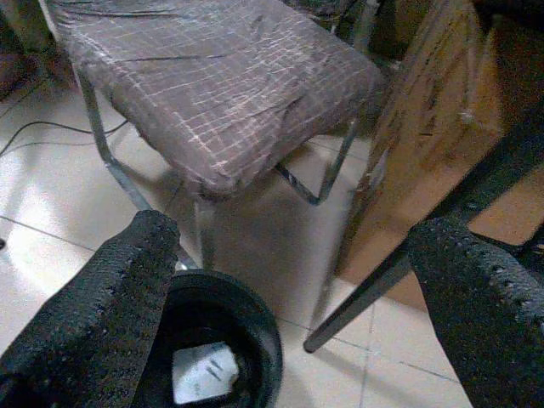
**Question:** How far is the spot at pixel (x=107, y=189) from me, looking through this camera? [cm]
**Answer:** 85.3

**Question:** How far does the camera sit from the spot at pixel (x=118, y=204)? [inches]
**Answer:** 32.9

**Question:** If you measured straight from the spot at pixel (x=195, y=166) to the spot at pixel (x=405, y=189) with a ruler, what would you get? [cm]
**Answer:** 31.4

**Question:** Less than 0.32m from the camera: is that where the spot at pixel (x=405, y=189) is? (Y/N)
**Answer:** N

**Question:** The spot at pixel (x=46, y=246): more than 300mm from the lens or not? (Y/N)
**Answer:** Y

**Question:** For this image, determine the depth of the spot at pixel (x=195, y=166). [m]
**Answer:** 0.433

